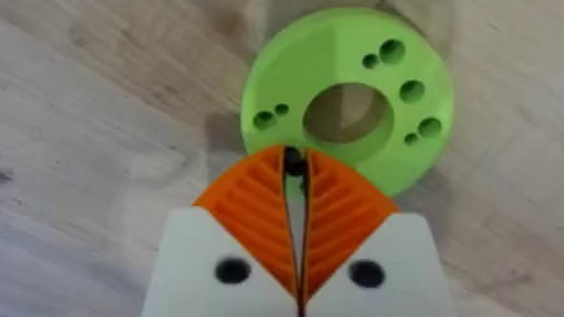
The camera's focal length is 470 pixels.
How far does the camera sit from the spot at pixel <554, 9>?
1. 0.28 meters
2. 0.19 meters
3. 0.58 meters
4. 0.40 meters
2
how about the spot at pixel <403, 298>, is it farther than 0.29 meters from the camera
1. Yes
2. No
2
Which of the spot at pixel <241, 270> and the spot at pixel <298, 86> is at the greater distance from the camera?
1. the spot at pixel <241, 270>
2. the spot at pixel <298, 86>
2
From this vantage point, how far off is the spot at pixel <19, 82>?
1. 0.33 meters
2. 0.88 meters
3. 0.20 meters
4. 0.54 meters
3
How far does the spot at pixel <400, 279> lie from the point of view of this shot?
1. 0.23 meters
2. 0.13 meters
2
